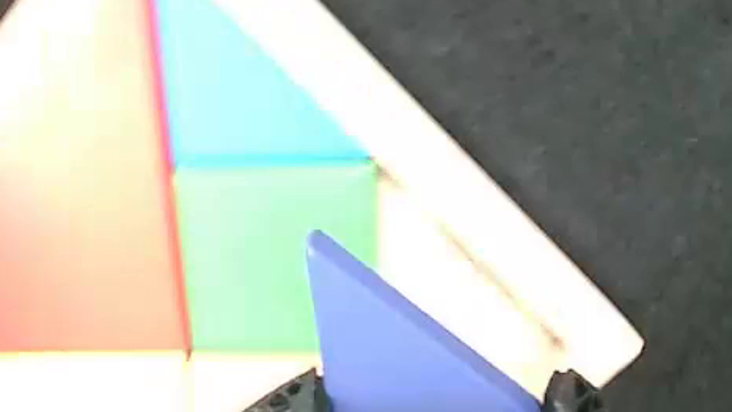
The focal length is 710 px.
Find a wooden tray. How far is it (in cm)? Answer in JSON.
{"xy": [585, 335], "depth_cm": 14.3}
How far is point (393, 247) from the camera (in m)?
0.141
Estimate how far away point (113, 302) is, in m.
0.141
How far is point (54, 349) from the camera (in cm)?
14.5
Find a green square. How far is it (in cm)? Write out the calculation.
Location: (263, 249)
Edge pixels: (275, 167), (283, 351)
Size in the image = √((283 − 275)² + (351 − 167)²) = 184 px
Real size ≈ 3.7 cm
Distance from the camera = focal length × real size / size in the image = 710 × 3.7 / 184 = 14.3 cm
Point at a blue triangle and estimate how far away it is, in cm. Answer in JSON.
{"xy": [404, 382], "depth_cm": 12.0}
